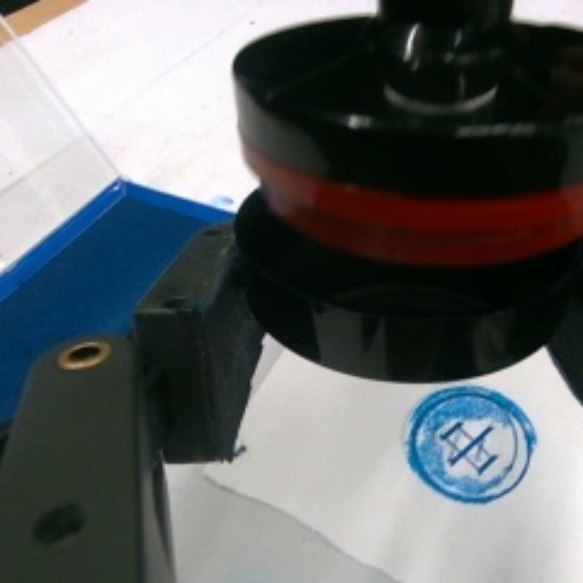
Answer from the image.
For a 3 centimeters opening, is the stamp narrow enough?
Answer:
No.
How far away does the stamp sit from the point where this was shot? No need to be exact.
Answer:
19 centimeters.
